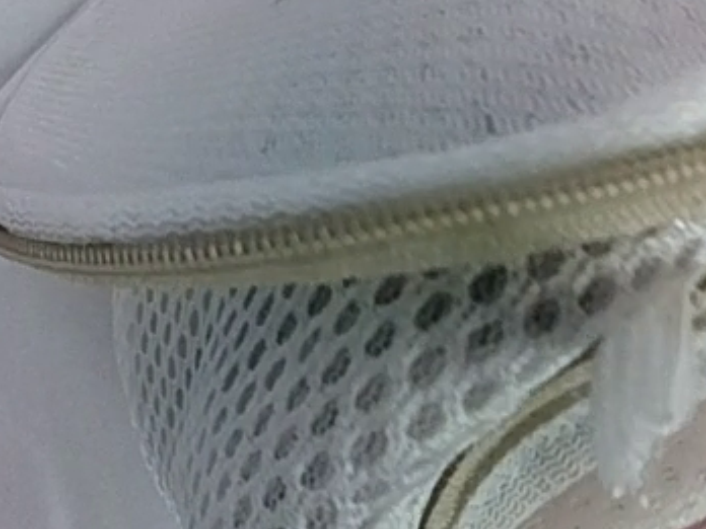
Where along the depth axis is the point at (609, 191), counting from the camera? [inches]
2.3in.
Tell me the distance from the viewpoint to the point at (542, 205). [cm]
6.0cm.
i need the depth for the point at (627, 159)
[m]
0.058m.
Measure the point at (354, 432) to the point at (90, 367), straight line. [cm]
9.9cm.
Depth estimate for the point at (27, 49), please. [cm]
15.1cm.
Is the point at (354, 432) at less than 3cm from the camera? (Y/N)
N.
